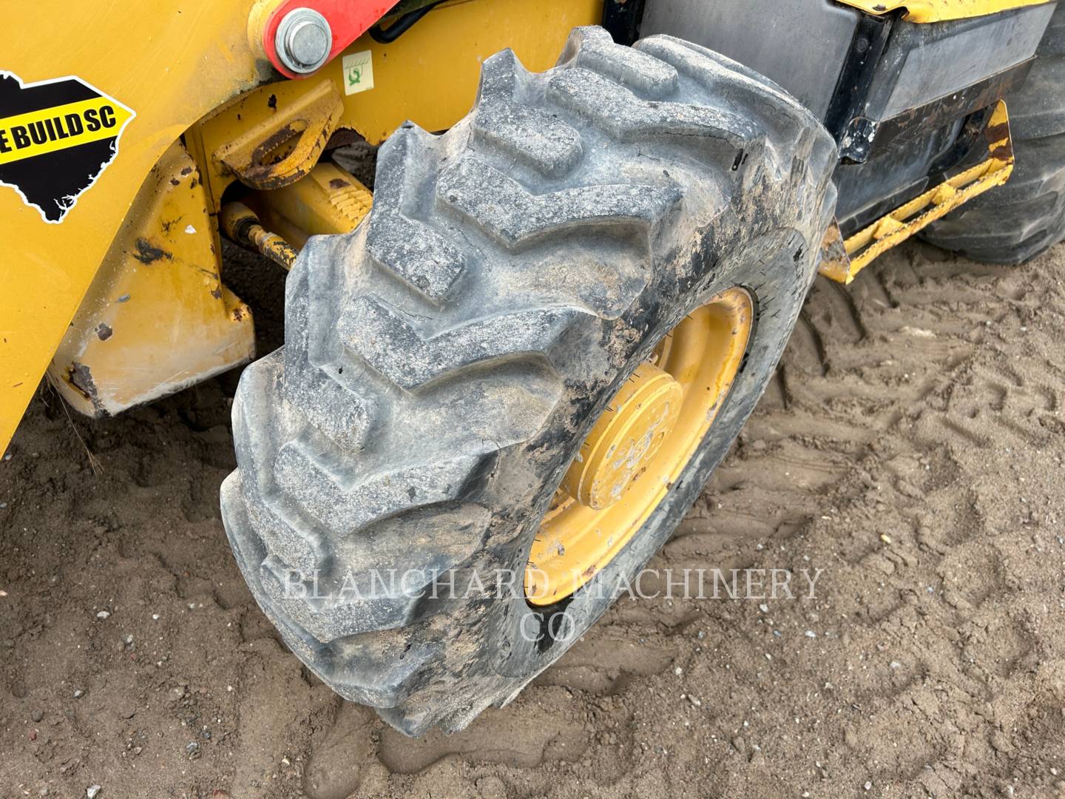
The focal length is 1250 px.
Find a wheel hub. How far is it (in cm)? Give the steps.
Pixel: (638, 448)
Opposite edges: (534, 604), (745, 291)
Size in pixels = sqrt((745 - 534)^2 + (604 - 291)^2) = 377 px
Real size: about 55.1 cm
Depth = focal length * real size / size in pixels = 1250 * 55.1 / 377 = 182.7 cm
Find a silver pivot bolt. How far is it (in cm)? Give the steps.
Pixel: (304, 41)
Opposite edges: (302, 74), (305, 9)
Size in pixels = sqrt((305 - 302)^2 + (74 - 9)^2) = 65 px
Real size: about 7.1 cm
Depth = focal length * real size / size in pixels = 1250 * 7.1 / 65 = 136.5 cm
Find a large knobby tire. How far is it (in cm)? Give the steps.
Pixel: (504, 353)
Opposite edges: (291, 646), (722, 60)
Size in pixels = sqrt((722 - 291)^2 + (646 - 60)^2) = 727 px
Real size: about 78.8 cm
Depth = focal length * real size / size in pixels = 1250 * 78.8 / 727 = 135.5 cm
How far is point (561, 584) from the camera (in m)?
1.791
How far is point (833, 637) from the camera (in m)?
1.972
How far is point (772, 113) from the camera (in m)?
1.482
